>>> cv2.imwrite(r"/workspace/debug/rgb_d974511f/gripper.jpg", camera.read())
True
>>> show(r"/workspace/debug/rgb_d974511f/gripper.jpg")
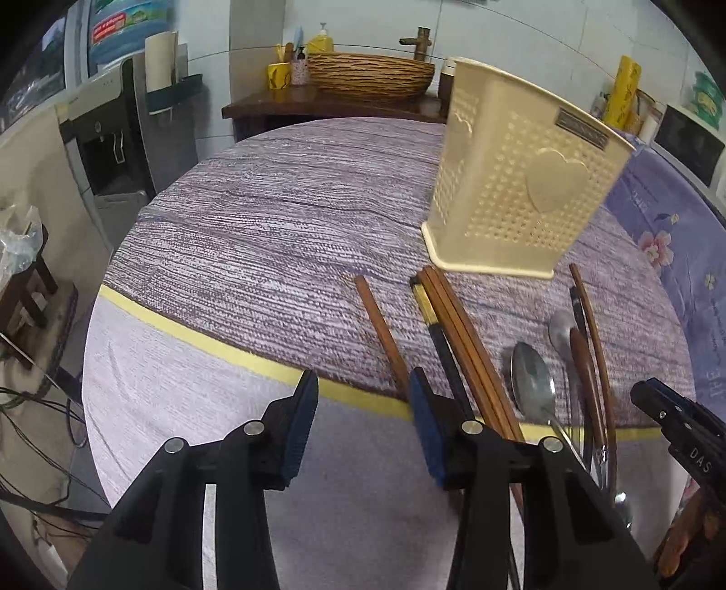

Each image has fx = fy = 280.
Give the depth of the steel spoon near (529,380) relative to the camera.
approx. 14.4 centimetres
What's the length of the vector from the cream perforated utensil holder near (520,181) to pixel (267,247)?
approx. 19.2 centimetres
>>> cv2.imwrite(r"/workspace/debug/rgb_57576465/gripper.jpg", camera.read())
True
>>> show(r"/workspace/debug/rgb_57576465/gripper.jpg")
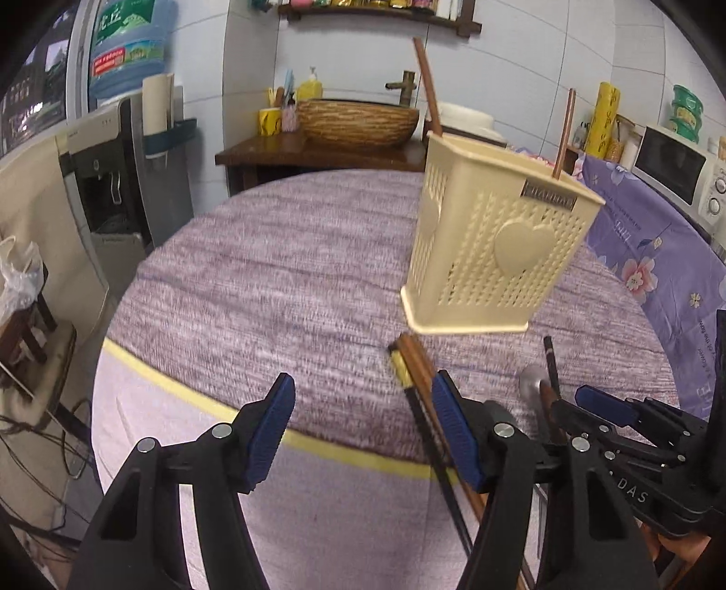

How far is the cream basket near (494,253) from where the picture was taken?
approx. 18.1 centimetres
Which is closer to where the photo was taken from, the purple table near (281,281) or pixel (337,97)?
the purple table near (281,281)
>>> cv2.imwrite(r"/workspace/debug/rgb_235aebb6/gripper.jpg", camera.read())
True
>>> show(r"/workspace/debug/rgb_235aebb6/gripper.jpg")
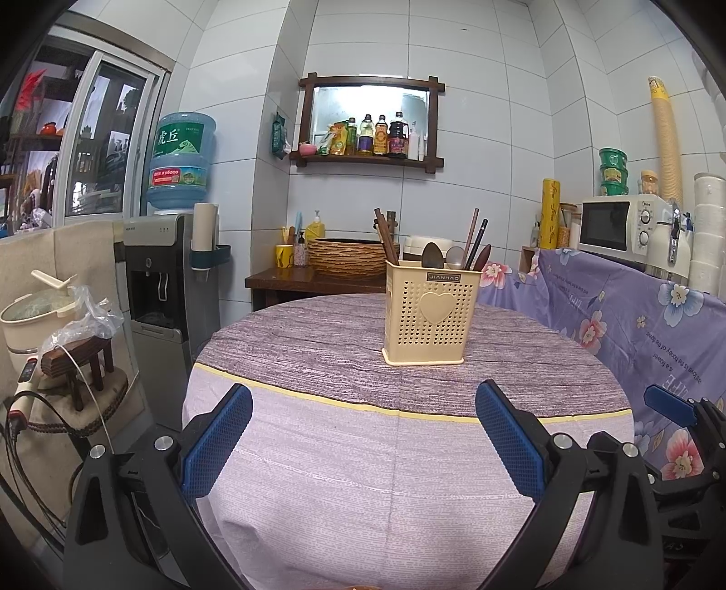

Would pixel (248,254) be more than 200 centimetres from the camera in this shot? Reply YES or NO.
NO
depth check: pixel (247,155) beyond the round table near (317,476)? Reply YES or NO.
YES
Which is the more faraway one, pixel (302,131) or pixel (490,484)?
pixel (302,131)
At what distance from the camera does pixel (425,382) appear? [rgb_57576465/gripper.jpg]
approx. 19.7 centimetres
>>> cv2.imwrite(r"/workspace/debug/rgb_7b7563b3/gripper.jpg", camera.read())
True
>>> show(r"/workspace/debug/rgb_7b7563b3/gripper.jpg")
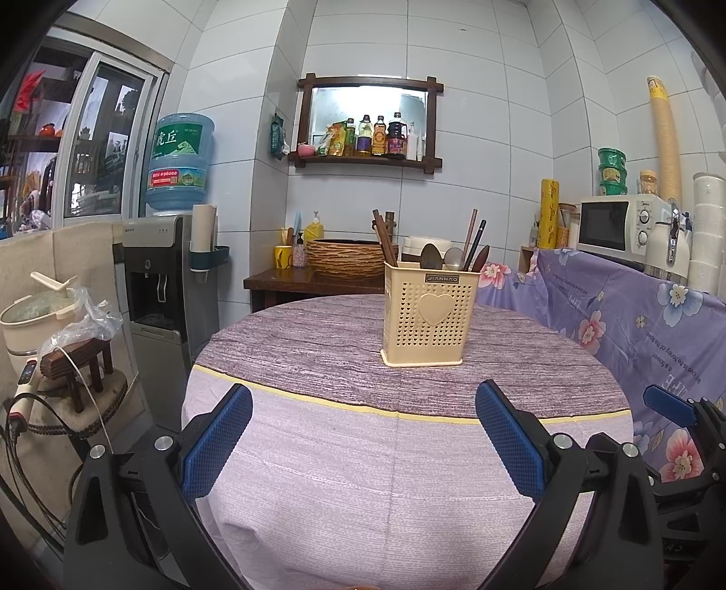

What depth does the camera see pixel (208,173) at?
approx. 95.4 centimetres
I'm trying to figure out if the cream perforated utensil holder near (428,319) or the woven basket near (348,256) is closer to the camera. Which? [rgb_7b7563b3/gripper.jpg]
the cream perforated utensil holder
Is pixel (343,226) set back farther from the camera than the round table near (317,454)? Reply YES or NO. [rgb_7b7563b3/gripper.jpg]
YES
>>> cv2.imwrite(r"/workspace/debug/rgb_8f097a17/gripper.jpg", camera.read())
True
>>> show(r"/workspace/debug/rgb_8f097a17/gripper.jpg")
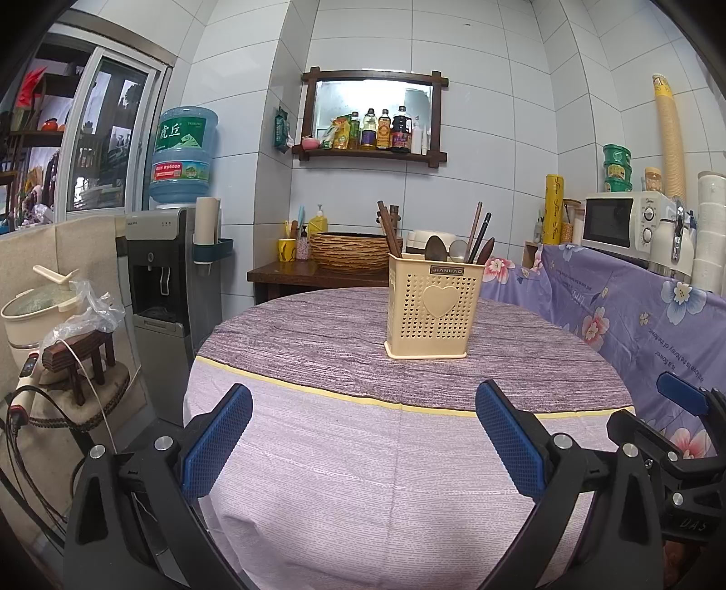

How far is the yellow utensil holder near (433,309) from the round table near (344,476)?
approx. 26.7 centimetres
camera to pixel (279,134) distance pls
approx. 100.4 centimetres
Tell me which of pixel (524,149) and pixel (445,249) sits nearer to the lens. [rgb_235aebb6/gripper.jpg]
pixel (445,249)
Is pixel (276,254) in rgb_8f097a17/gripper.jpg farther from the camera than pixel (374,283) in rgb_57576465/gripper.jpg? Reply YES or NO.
YES
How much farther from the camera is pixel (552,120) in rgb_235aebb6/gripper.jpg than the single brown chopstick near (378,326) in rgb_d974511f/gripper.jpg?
90.5 centimetres
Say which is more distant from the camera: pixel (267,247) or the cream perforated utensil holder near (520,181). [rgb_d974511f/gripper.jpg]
pixel (267,247)
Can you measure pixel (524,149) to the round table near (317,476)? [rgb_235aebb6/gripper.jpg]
approx. 168.4 centimetres
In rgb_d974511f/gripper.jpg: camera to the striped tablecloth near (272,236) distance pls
approx. 21.9 centimetres
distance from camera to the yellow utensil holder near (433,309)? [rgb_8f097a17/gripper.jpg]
approx. 40.0 centimetres
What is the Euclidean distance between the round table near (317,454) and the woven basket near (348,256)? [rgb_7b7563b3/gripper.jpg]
approx. 81.1 centimetres
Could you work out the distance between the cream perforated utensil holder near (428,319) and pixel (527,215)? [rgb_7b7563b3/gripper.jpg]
approx. 129.2 centimetres
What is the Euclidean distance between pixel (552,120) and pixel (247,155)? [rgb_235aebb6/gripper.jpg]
approx. 166.1 centimetres
